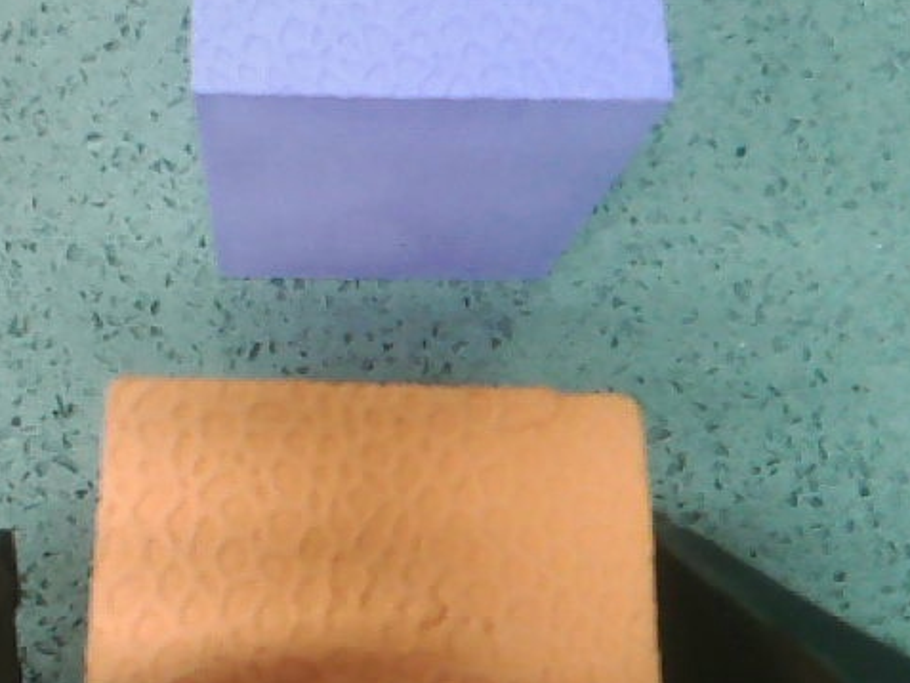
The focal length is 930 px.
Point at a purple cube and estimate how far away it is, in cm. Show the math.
Location: (413, 117)
Edge pixels: (199, 119), (659, 119)
Size in pixels = 659 − 199 = 460 px
Real size ≈ 5.9 cm
Depth = focal length × real size ÷ size in pixels = 930 × 5.9 ÷ 460 = 11.9 cm
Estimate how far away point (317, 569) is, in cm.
9.8
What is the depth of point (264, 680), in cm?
9.4
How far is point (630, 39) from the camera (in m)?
0.118
